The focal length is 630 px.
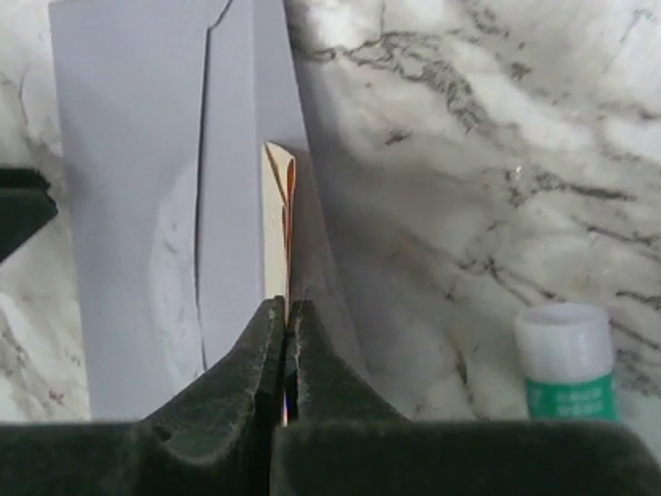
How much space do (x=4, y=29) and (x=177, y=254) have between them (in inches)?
5.50

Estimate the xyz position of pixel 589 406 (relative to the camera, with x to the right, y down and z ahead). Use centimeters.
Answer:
(5.5, 3.3, 13.4)

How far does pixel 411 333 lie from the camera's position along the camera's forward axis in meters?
0.177

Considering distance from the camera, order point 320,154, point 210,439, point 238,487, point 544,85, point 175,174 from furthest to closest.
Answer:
point 175,174 → point 320,154 → point 544,85 → point 210,439 → point 238,487

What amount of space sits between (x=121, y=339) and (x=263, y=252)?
105 millimetres

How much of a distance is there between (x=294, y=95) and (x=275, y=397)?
11.1 centimetres

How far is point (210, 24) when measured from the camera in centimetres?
19.8

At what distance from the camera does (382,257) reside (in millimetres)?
177

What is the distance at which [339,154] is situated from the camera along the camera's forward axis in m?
0.179

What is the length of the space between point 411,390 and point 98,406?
0.567 ft

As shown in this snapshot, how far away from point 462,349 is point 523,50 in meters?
0.077

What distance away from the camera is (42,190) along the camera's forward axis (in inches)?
9.97

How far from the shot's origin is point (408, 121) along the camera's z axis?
16.3 cm

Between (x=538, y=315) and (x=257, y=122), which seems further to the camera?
(x=257, y=122)

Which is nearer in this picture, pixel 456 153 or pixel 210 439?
pixel 210 439

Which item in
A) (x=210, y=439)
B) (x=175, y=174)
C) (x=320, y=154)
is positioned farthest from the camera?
(x=175, y=174)

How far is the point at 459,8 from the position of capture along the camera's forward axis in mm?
149

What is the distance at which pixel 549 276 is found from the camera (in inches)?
5.91

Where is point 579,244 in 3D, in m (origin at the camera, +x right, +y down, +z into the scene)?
(0.057, -0.001, 0.144)

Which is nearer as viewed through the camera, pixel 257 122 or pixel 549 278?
pixel 549 278

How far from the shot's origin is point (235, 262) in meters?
0.214

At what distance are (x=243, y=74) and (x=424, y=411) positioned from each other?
0.115 metres

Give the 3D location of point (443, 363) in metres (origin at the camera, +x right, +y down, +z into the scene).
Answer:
(0.031, 0.031, 0.173)
